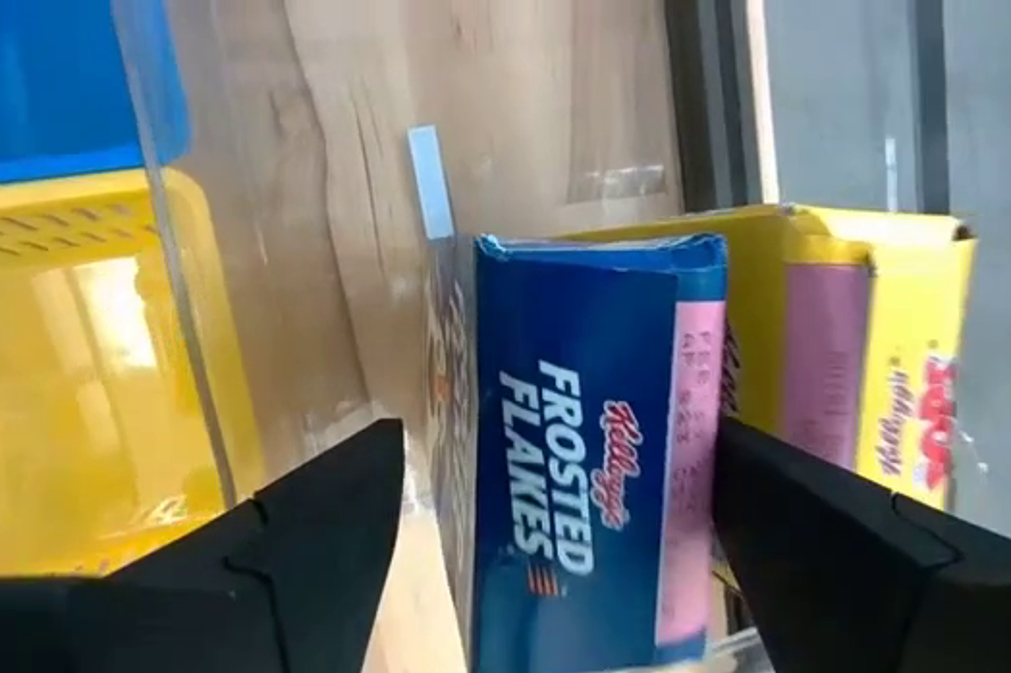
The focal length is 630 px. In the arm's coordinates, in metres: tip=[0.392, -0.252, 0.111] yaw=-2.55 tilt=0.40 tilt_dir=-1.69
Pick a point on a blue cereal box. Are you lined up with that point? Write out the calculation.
Blue cereal box: at (589, 463)
Where the gripper would land: (566, 452)
Offset right in the image ≈ -0.002 m
Offset up in the image ≈ 0.002 m
Image right, in the arm's axes = (cos(yaw), sin(yaw)) = (cos(-2.55), sin(-2.55)) = (-0.830, -0.558)
Image up, in the arm's axes = (-sin(yaw), cos(yaw)) = (0.558, -0.830)
Move = offset right × image right + offset up × image up = -0.002 × (-0.830, -0.558) + 0.002 × (0.558, -0.830) = (0.003, -0.001) m
Goal = tip + move = (0.392, -0.252) + (0.003, -0.001) = (0.395, -0.253) m
Distance to move = √(0.003² + (-0.001)²) = 0.003 m
Lined up (within 0.02 m)? 0.003 < 0.02, so yes
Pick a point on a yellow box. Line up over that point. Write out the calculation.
Yellow box: at (859, 367)
Where the gripper would land: (566, 452)
Offset right in the image ≈ 0.045 m
Offset up in the image ≈ 0.015 m
Image right, in the arm's axes = (cos(yaw), sin(yaw)) = (cos(-2.55), sin(-2.55)) = (-0.830, -0.558)
Image up, in the arm's axes = (-sin(yaw), cos(yaw)) = (0.558, -0.830)
Move = offset right × image right + offset up × image up = 0.045 × (-0.830, -0.558) + 0.015 × (0.558, -0.830) = (-0.029, -0.038) m
Goal = tip + move = (0.392, -0.252) + (-0.029, -0.038) = (0.363, -0.290) m
Distance to move = √((-0.029)² + (-0.038)²) = 0.048 m
Lined up before moving (within 0.02 m)? 0.048 ≥ 0.02, so no
